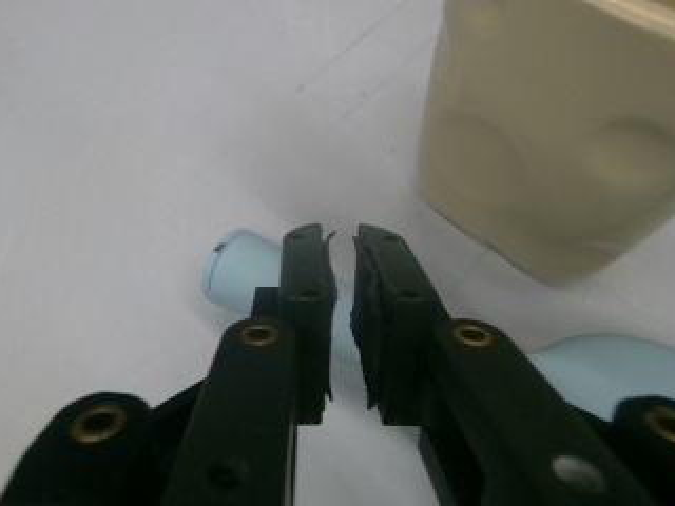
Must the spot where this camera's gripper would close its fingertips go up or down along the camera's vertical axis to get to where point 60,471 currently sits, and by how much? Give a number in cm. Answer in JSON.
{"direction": "down", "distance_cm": 1.6}

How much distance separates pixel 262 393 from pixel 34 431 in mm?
153

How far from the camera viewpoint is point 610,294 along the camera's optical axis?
178 millimetres

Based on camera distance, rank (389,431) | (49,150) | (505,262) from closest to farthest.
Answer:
(389,431)
(505,262)
(49,150)

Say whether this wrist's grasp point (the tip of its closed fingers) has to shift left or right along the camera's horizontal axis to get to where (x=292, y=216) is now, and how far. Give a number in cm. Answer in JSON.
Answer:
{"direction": "left", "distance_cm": 2.0}

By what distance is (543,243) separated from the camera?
6.03 inches

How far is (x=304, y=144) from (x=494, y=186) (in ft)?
0.31

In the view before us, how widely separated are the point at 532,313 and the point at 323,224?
88 mm

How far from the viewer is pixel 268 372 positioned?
0.07m

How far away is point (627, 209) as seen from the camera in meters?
0.12

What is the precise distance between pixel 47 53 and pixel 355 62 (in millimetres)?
174

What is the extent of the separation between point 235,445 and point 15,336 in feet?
0.57

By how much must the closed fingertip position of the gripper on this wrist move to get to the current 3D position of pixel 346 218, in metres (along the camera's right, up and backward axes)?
(0.004, 0.023, -0.083)

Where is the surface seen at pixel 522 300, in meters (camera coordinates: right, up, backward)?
(0.069, -0.018, -0.178)

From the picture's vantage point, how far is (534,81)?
0.11m

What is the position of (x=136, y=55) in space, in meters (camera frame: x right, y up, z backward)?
(-0.110, 0.108, -0.242)

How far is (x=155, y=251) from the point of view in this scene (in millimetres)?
192

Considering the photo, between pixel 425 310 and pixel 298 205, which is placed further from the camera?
pixel 298 205

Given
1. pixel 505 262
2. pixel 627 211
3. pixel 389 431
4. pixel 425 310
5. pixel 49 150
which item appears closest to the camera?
pixel 425 310

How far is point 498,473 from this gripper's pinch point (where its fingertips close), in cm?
6.4

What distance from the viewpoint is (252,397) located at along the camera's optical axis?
0.197 feet

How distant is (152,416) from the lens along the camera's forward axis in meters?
0.06

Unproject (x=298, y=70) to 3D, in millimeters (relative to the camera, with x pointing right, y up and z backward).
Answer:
(-20, 93, -232)

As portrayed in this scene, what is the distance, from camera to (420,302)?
0.253ft

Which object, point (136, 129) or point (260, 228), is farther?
point (136, 129)

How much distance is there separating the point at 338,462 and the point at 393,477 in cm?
1.9

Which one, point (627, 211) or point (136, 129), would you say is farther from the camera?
point (136, 129)
